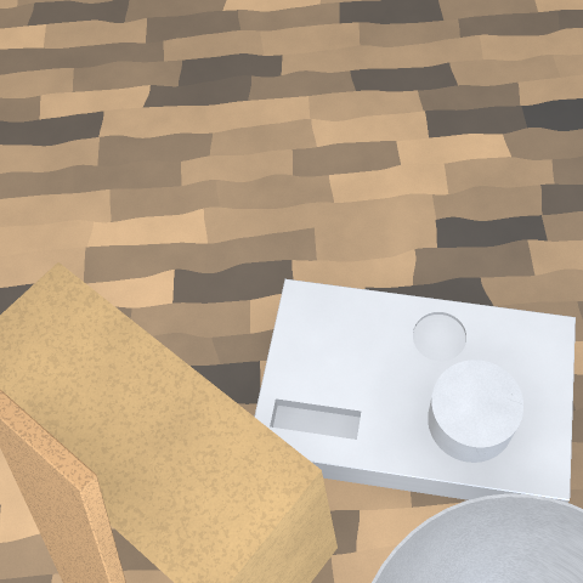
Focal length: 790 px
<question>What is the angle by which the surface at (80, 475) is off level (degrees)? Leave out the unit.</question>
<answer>14</answer>
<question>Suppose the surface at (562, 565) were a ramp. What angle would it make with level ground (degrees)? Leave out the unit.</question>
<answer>60</answer>
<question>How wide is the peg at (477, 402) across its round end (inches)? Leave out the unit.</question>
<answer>2</answer>
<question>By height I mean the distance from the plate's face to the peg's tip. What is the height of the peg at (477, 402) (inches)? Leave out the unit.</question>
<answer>1</answer>
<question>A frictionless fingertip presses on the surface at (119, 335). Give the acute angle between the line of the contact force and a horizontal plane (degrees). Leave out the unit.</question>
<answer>90</answer>
